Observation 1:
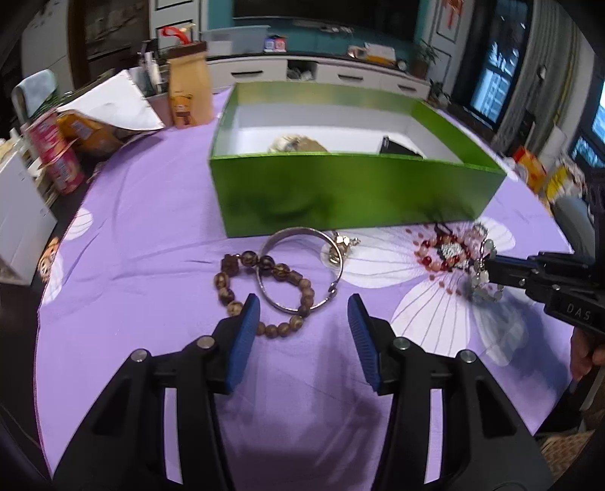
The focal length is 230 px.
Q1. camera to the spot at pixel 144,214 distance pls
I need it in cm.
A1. 18.5

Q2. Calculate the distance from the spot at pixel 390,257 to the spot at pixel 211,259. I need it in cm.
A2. 14.1

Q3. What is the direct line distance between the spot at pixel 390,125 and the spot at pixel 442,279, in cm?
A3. 27.0

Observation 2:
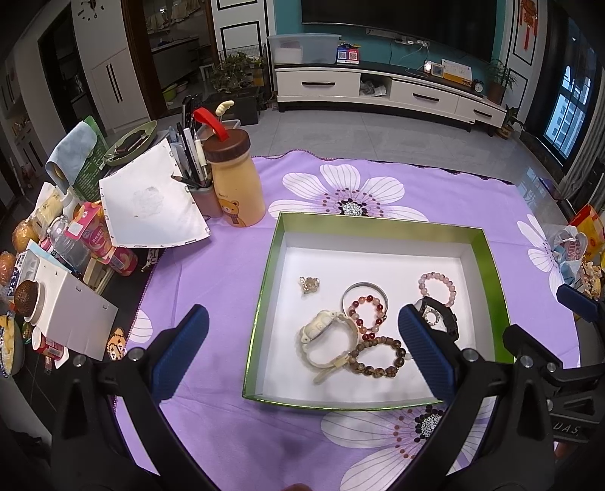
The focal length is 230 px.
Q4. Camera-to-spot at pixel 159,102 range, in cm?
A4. 186.7

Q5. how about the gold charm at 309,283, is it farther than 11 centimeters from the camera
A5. yes

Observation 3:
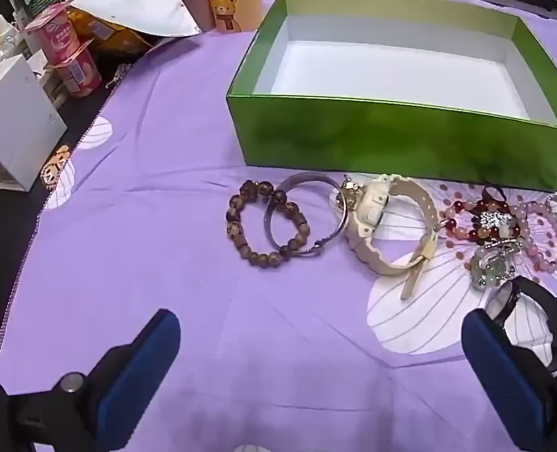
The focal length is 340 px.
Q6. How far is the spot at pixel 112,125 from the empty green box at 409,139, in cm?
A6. 30.1

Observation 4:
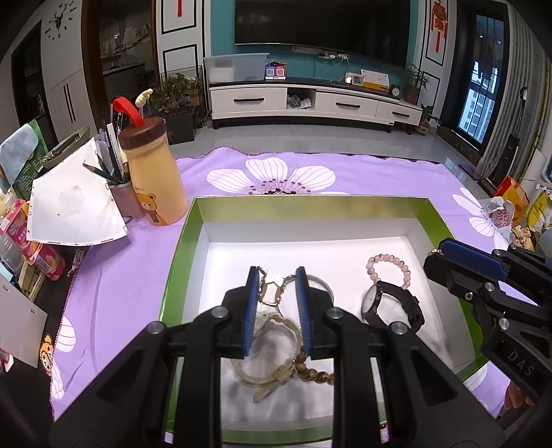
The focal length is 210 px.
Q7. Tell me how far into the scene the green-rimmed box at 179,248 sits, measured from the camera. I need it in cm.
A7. 15.9

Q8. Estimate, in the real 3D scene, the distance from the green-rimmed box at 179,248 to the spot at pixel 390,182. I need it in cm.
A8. 37.6

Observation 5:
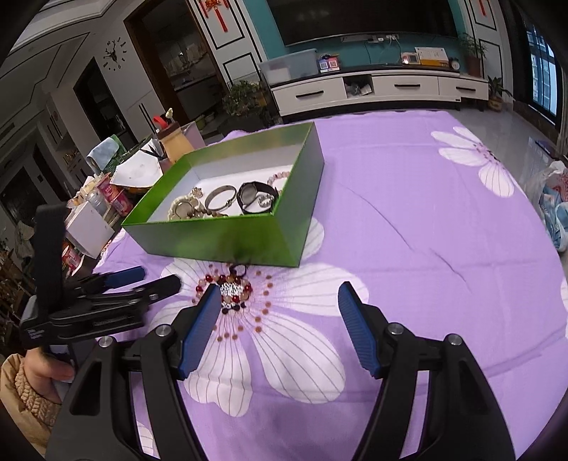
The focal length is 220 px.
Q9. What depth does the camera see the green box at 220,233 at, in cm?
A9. 21.0

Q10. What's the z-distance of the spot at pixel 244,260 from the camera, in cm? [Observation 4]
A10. 23.6

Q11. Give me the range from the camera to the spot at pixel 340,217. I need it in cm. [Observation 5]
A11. 24.9

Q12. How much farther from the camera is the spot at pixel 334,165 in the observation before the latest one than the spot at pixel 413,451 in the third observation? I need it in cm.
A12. 23.8

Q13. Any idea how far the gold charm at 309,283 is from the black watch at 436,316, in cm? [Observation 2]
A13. 17.4

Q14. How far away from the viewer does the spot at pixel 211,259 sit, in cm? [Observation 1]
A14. 16.3

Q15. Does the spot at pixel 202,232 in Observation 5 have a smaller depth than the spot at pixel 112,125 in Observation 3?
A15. yes

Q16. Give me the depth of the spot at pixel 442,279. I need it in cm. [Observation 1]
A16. 17.0

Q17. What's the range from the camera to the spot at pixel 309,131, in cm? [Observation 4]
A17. 161.8

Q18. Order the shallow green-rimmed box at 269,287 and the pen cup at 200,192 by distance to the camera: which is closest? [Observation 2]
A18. shallow green-rimmed box

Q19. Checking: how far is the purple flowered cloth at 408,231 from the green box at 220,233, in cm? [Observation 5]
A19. 19.4

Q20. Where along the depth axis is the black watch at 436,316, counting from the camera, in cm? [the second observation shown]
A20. 25.4

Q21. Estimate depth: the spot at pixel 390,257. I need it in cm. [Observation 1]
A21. 18.0

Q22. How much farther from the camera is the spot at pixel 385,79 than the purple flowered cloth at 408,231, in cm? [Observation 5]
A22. 107.1

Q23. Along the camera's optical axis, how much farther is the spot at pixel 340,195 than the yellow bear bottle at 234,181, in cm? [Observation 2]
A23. 9.9

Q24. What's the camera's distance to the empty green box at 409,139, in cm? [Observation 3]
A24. 21.8

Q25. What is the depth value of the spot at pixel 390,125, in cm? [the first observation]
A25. 32.6

